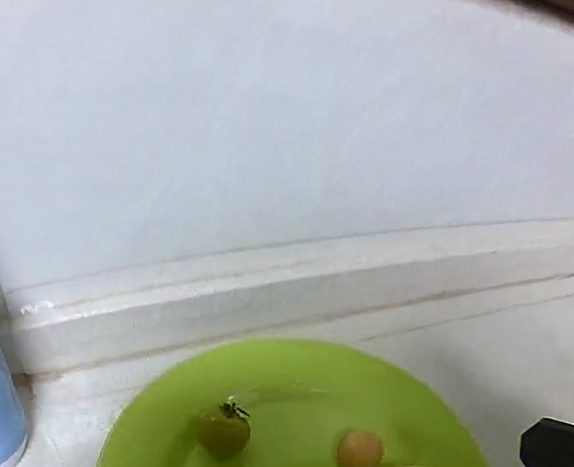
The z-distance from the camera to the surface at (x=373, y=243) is 0.395 meters.
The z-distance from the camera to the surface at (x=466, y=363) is 0.374 meters.
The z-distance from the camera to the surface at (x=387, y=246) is 0.400 meters.
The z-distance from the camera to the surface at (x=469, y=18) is 0.324 meters.
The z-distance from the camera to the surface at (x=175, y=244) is 0.331 meters.
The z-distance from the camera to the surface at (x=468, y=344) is 0.393 meters.
